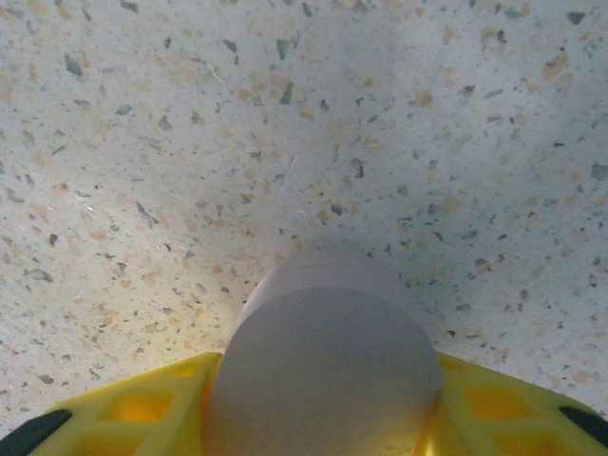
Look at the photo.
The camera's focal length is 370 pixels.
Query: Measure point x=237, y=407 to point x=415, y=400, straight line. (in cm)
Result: About 3.3 cm
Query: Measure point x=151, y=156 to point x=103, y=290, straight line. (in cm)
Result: About 4.0 cm
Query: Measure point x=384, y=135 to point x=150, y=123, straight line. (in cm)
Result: About 5.1 cm
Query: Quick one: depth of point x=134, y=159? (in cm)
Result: About 8.4 cm
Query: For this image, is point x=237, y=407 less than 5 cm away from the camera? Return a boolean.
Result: False
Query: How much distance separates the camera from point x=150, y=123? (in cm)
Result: About 8.1 cm
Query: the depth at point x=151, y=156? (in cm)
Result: About 8.4 cm
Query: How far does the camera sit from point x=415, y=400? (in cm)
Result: About 6.7 cm
